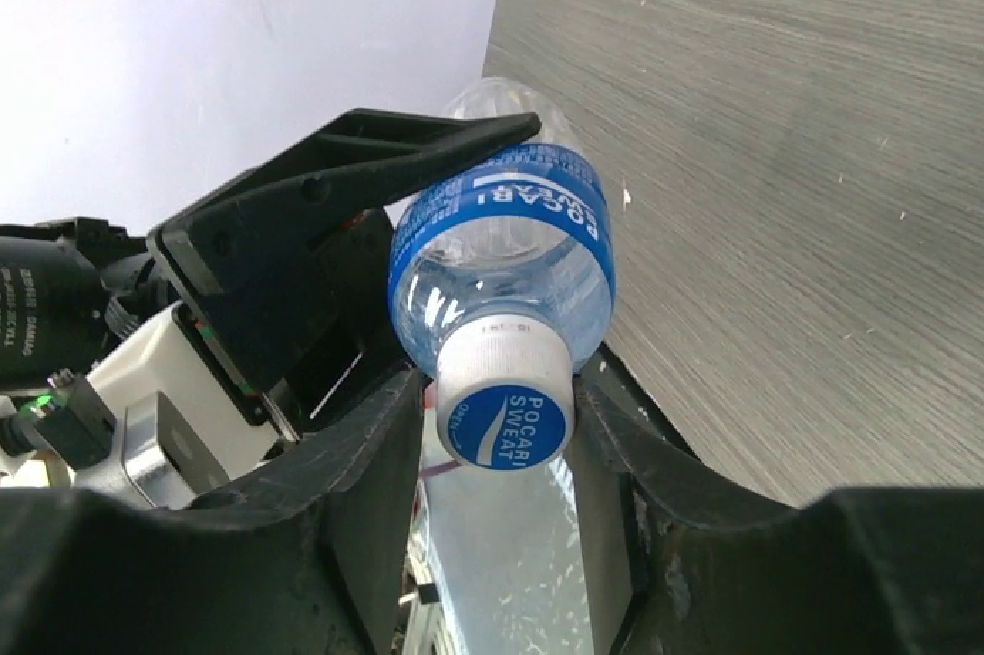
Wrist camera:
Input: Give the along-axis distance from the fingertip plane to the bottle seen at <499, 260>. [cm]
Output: 3.0
